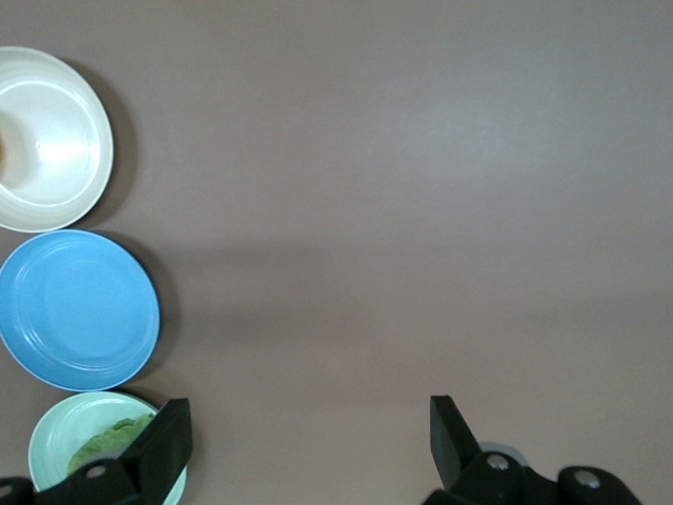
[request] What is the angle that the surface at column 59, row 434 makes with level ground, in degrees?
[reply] ~15 degrees
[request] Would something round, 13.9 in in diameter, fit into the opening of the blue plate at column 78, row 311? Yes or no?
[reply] no
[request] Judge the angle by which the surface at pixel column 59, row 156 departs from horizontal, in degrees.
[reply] ~1 degree
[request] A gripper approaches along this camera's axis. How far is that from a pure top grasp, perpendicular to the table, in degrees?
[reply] ~8 degrees
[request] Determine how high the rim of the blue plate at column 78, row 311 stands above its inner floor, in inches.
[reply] ~0.7 in
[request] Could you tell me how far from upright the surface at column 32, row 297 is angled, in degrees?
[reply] ~67 degrees
